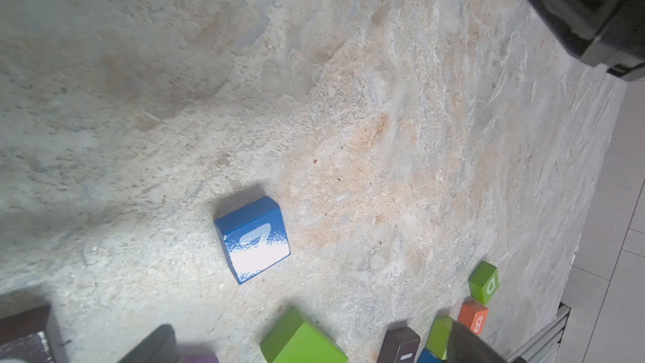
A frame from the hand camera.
Please report the distance between the fingertips and the long green block at (434, 347). (Unit: cm) Round it.
Answer: 25 cm
